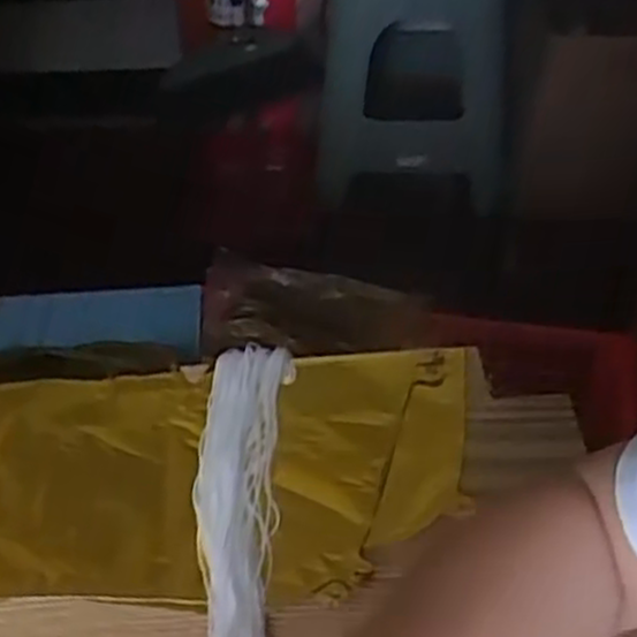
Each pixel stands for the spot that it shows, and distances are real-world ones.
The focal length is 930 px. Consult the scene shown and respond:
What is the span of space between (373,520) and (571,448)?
0.115 m

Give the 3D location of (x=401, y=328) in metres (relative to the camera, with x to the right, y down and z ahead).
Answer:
(0.088, 0.012, 1.003)

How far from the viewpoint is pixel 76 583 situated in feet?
1.442

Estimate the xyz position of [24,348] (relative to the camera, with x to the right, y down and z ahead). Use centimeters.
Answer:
(-19.3, 2.0, 59.8)

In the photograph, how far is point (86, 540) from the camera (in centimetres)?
45.7

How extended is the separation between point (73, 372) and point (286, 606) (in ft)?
0.735

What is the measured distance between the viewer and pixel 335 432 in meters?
0.512

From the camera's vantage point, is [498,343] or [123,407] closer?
[123,407]

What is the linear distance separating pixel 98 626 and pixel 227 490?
0.308 feet

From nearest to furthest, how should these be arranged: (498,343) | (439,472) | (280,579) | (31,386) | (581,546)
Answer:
(581,546)
(280,579)
(439,472)
(31,386)
(498,343)

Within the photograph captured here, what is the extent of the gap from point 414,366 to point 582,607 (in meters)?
0.208

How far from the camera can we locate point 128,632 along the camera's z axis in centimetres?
42.1

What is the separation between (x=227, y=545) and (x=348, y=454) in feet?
0.292

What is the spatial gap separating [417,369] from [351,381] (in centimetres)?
3.9

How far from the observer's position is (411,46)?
2.042m

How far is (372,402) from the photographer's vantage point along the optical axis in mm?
532

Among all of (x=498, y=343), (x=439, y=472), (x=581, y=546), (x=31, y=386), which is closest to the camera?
(x=581, y=546)

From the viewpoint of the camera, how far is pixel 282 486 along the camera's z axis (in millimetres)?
476

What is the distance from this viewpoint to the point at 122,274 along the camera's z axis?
2.162 metres

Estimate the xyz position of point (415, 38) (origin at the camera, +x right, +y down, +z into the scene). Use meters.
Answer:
(0.200, -0.584, 2.039)

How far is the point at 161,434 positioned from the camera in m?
0.513

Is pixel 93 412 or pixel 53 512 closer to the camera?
pixel 53 512

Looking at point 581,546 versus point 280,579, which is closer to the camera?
point 581,546
